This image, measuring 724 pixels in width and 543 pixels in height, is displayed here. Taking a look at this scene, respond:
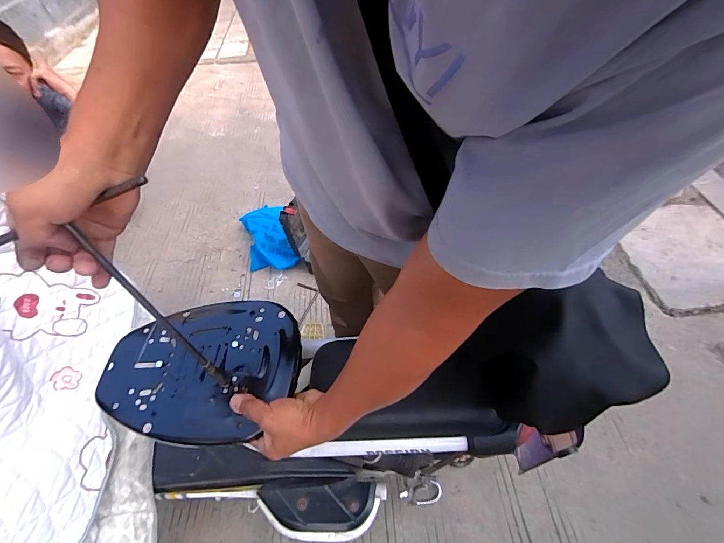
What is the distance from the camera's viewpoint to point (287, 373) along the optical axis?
511mm

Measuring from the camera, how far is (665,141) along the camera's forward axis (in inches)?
5.90

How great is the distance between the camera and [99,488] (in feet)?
2.207

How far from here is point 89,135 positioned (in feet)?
1.008

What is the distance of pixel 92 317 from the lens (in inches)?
32.76

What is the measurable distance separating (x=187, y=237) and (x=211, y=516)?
114.1 cm

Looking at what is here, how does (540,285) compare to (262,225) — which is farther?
(262,225)

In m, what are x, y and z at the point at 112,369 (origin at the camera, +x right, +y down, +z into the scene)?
(-0.384, 0.152, 0.535)

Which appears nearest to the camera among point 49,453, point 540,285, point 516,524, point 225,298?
point 540,285

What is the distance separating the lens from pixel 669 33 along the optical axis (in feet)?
0.405

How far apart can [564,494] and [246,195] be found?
1786mm

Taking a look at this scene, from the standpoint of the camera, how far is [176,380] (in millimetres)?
514

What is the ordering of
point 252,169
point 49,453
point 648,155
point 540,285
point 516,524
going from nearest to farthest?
point 648,155 < point 540,285 < point 49,453 < point 516,524 < point 252,169

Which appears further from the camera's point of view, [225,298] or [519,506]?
[225,298]

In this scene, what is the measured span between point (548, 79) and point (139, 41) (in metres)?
0.346

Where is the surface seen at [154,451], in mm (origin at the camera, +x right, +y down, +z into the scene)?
(-445, 386, 743)

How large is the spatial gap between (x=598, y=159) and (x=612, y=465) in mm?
1234

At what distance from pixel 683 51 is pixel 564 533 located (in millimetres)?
1194

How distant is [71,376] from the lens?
0.745 m

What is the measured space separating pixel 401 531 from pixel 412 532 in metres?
0.030

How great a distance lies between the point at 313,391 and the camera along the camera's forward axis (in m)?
0.488

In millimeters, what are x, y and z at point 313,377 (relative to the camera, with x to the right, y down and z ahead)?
(-83, 180, 588)

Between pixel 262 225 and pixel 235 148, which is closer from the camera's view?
pixel 262 225
